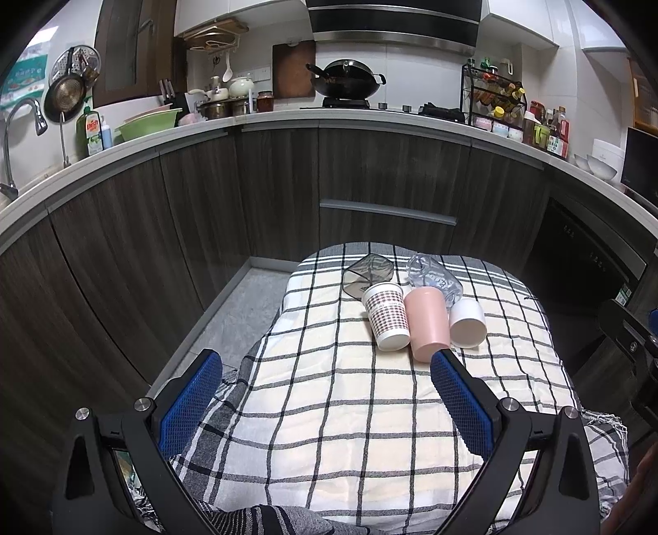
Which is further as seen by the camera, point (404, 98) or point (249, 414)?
point (404, 98)

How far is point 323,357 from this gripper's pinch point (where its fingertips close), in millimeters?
256

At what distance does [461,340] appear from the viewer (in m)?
0.37

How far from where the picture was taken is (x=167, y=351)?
30.29 inches

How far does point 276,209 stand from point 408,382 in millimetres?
982

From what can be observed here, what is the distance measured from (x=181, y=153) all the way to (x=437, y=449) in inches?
39.19

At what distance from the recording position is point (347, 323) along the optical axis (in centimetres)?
42.8

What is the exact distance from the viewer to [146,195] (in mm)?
582

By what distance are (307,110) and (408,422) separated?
99.9 cm

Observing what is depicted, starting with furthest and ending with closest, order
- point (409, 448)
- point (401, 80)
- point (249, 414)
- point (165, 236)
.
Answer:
point (401, 80) > point (165, 236) > point (249, 414) > point (409, 448)

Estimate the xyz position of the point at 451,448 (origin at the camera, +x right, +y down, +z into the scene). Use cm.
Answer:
(16.1, 21.7, 24.3)

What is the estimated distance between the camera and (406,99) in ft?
3.70

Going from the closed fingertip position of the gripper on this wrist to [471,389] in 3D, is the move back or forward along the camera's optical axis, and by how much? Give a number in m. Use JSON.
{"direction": "back", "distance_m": 0.056}

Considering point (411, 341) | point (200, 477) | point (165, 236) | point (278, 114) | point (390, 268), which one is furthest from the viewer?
point (278, 114)

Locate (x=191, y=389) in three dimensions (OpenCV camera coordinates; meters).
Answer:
(-0.049, 0.040, 0.077)

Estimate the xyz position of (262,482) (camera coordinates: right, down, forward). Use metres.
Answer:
(-0.071, 0.227, 0.210)

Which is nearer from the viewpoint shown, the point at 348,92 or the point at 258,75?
the point at 348,92

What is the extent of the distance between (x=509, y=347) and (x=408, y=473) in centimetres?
29.9

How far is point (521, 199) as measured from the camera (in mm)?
789

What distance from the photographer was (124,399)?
544 millimetres

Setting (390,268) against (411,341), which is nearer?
(411,341)

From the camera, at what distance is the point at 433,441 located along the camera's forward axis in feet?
0.84

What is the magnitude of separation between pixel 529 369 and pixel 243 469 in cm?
47.0

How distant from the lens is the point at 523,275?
0.93 meters

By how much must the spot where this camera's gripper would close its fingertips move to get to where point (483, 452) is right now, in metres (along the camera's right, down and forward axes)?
(0.050, 0.020, -0.076)

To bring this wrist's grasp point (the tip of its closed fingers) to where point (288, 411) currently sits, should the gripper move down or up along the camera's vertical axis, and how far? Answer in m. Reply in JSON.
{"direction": "down", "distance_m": 0.137}

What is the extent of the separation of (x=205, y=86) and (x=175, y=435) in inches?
71.77
